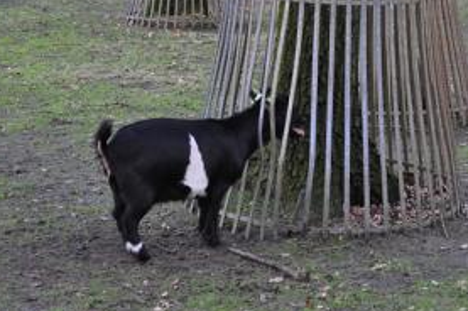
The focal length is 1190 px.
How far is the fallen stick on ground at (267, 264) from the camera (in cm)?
533.6
